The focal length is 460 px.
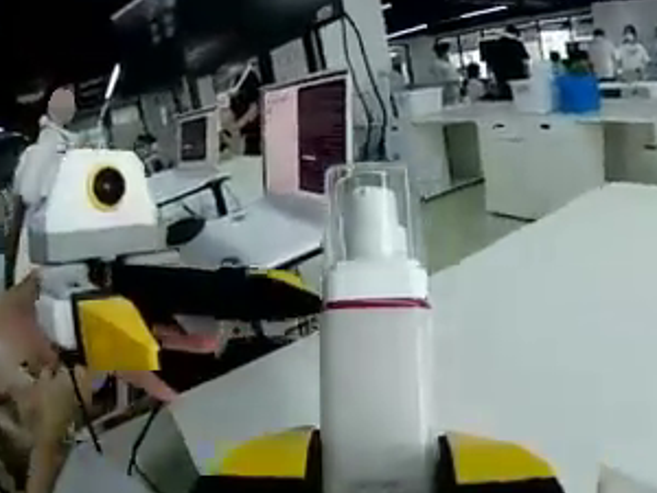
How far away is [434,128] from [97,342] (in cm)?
382.7

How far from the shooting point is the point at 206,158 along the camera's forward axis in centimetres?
157.7

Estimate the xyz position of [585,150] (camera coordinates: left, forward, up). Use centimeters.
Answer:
(-155.2, 245.3, 58.5)

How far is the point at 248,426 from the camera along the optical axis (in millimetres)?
511

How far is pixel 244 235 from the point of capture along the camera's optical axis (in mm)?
805

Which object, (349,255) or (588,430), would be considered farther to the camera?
(588,430)

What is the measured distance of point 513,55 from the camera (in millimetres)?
3832

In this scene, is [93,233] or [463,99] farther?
[463,99]

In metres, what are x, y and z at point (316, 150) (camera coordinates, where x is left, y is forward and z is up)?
(0.022, 0.770, 0.162)

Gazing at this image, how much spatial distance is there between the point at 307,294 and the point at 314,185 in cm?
56.0

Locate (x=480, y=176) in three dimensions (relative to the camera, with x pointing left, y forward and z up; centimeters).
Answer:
(-128.3, 373.6, 59.5)

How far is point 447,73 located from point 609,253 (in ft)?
16.22

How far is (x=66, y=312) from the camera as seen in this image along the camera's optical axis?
0.19m

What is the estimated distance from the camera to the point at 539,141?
8.675 ft

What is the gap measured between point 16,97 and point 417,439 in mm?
5331

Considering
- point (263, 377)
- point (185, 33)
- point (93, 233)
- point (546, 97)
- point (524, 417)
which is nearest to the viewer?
point (93, 233)

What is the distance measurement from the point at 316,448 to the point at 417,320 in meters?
0.04

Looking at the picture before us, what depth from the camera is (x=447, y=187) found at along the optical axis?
386.6 cm

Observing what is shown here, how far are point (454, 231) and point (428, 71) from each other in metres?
2.90

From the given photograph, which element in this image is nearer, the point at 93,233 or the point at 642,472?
the point at 93,233

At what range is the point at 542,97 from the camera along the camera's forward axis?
264.7cm

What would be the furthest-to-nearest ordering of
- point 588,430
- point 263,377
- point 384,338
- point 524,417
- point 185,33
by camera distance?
1. point 185,33
2. point 263,377
3. point 524,417
4. point 588,430
5. point 384,338

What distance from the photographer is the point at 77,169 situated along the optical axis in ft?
0.75
